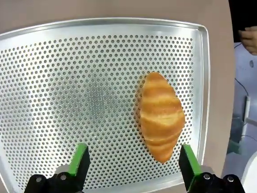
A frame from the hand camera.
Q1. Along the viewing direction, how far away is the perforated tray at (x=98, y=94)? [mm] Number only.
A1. 237

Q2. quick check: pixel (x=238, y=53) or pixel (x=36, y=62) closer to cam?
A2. pixel (x=36, y=62)

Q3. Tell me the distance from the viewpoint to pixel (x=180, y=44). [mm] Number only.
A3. 250

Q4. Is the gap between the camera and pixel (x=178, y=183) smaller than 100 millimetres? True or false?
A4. False

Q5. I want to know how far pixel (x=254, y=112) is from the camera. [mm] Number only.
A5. 1518

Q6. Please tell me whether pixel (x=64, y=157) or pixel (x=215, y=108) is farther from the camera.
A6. pixel (x=215, y=108)

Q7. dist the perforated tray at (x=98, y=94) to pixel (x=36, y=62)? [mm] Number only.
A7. 109

